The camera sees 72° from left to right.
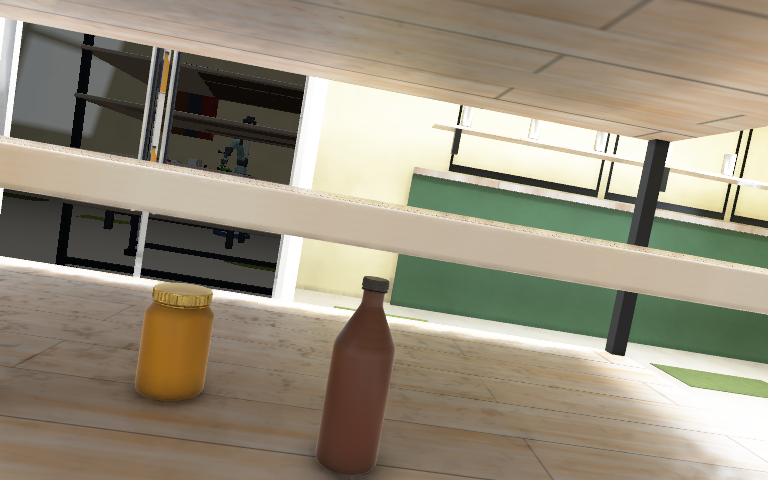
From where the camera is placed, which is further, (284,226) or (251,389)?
(251,389)

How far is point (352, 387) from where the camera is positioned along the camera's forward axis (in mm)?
602

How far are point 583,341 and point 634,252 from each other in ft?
13.152

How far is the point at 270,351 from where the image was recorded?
39.88 inches

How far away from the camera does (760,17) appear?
2.104 ft

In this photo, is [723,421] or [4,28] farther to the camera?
[4,28]

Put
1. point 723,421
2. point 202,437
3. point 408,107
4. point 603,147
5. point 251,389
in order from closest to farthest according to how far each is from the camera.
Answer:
point 202,437, point 251,389, point 723,421, point 603,147, point 408,107

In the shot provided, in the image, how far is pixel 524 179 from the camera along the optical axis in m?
4.202

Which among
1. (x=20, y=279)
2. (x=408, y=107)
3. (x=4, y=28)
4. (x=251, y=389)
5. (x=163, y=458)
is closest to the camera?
(x=163, y=458)

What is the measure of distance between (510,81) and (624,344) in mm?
856

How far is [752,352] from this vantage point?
14.435ft

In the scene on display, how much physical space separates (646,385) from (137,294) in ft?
4.044

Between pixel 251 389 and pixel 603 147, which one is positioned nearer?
pixel 251 389

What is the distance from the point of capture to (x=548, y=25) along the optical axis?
78.2cm

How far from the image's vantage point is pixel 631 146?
13.938ft

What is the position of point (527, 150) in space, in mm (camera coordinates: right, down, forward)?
(1147, -715, 4194)

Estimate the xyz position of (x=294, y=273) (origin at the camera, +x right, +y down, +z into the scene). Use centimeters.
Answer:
(-51.5, 19.3, 302.1)

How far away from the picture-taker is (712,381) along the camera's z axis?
3.415 meters

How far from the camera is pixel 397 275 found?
4.139 m

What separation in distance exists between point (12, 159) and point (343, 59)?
37.71 inches

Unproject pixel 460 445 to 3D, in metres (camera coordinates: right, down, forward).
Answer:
(0.109, 0.292, 0.746)

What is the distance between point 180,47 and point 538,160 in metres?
3.358

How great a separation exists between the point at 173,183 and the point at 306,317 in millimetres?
1035
